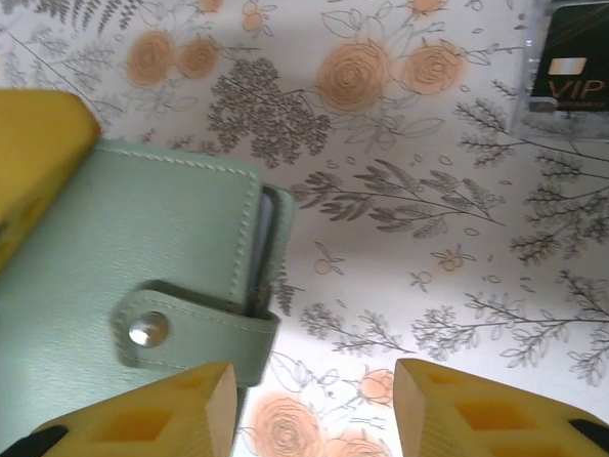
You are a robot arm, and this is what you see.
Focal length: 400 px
[request] Estimate how far pixel [450, 200] lies from pixel [14, 407] in the physical scene.
A) 0.18 m B) 0.33 m C) 0.10 m
[reply] A)
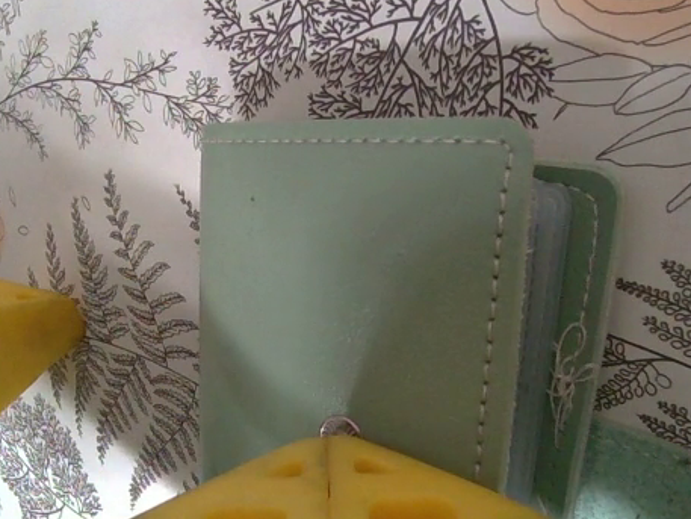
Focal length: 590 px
[request] Estimate how far pixel [392, 400] lies from pixel [669, 395] in the physical scene.
A) 0.04 m B) 0.03 m
[reply] A)
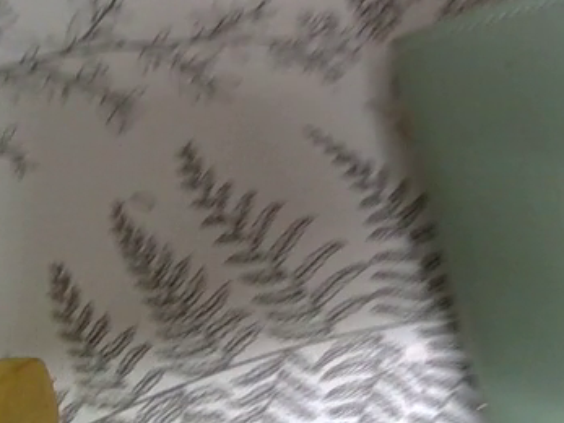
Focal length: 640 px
[request] Estimate how far pixel [111, 345] lies from pixel [108, 199] in the physical scene.
A) 0.03 m B) 0.02 m C) 0.05 m
[reply] A)
